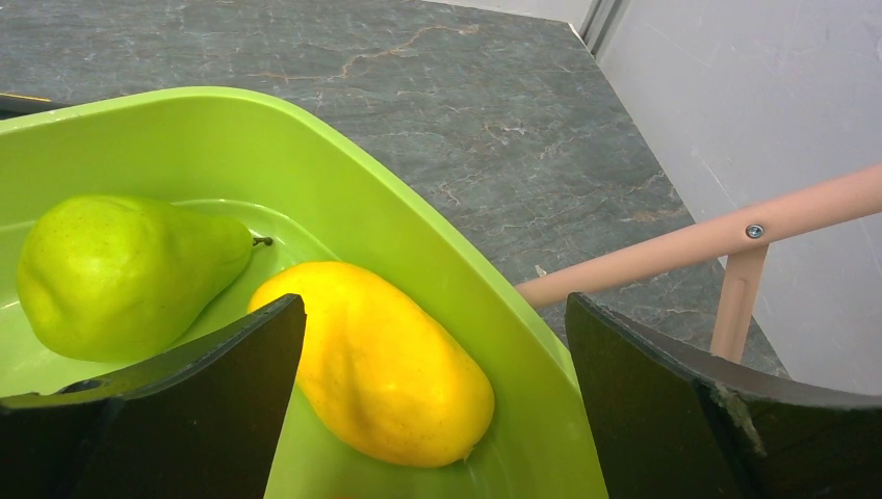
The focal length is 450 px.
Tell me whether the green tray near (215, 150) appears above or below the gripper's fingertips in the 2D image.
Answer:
above
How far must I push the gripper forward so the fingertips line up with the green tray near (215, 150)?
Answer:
4.2 in
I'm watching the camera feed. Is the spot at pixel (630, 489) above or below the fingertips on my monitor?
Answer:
below
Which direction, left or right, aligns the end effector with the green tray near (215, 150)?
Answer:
left
